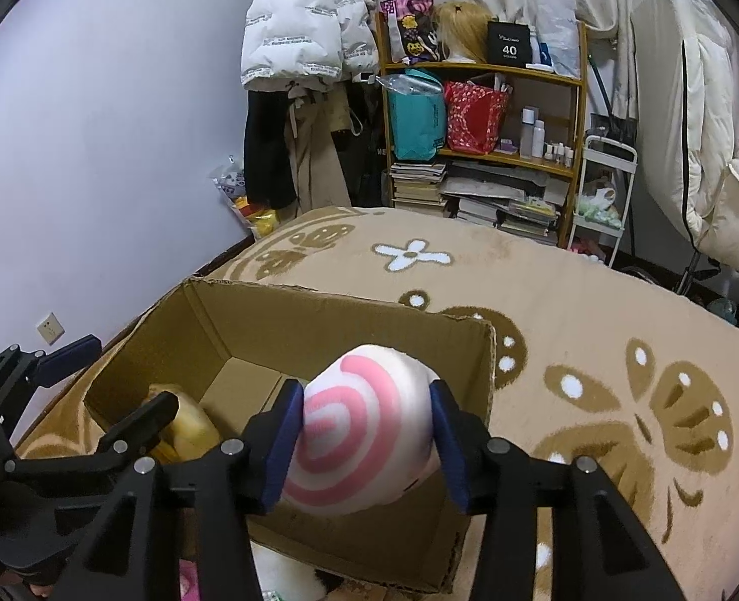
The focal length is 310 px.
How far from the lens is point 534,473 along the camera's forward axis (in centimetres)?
6.6

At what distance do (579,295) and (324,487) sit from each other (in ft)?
1.303

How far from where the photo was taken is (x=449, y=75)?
0.829 metres

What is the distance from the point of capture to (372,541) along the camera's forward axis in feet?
0.541

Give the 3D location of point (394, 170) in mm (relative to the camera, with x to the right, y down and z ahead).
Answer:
(92, -475, 1062)

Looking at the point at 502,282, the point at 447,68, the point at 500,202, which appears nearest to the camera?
the point at 502,282

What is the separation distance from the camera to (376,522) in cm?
17.6

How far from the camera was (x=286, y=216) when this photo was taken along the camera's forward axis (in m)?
1.152

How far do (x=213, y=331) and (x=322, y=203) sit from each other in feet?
3.218

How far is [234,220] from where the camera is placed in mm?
1235

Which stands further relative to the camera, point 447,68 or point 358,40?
point 447,68

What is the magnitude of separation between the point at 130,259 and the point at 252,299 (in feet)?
3.367

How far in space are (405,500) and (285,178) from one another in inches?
43.20

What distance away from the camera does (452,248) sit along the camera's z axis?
1.445 feet

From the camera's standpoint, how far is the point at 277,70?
63.5cm

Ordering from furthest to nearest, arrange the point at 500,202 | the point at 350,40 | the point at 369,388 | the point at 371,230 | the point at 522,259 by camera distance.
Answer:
the point at 500,202
the point at 350,40
the point at 371,230
the point at 522,259
the point at 369,388

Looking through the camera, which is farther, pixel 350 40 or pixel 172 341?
pixel 350 40

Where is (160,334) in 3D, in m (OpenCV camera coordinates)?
(-0.171, 0.027, 0.210)

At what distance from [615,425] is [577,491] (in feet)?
0.792

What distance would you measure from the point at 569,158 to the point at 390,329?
41.15 inches

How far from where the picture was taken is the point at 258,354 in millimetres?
276

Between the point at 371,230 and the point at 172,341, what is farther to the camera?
the point at 371,230

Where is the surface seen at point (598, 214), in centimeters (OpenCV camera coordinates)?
(75.3, -28.8, 78.5)
